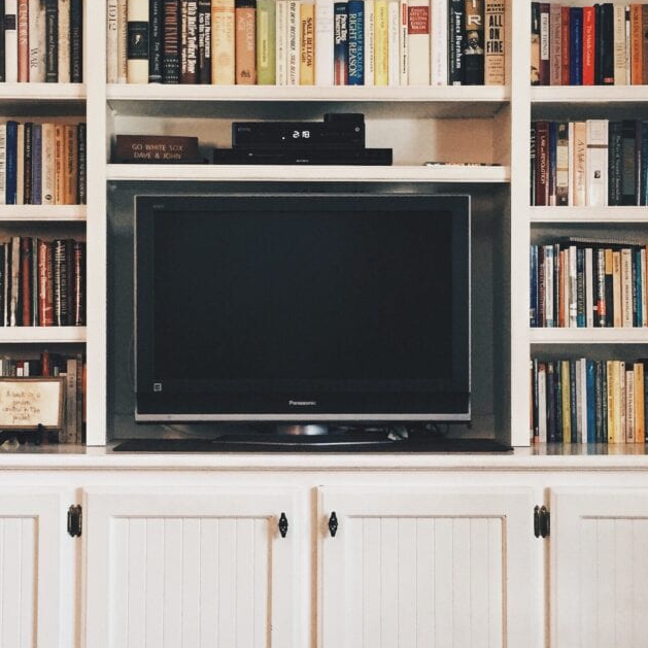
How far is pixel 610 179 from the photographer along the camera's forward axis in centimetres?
256

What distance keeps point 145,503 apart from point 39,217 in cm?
75

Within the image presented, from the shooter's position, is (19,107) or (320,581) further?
(19,107)

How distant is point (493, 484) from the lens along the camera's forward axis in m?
2.24

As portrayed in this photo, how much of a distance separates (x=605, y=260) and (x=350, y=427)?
76cm

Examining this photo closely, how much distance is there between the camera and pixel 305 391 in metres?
2.47

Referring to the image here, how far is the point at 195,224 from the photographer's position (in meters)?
2.47

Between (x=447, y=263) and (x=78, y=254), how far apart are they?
908mm

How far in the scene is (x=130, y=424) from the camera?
2.68m

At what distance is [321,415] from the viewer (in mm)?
2460

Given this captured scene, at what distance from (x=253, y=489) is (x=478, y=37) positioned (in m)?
1.23

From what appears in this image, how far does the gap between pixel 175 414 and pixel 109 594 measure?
0.47 m

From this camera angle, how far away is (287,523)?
2206 millimetres

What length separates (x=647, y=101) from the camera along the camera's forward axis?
251cm

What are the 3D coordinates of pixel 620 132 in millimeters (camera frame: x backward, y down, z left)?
(-2563, -473, -733)

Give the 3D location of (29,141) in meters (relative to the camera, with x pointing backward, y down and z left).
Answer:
(-2.53, -0.45, 0.73)

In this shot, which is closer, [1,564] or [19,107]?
[1,564]

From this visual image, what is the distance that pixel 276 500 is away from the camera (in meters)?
2.21

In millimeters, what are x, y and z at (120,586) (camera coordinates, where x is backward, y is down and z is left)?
(-2190, 570, 443)

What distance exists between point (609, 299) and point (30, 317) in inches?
56.7
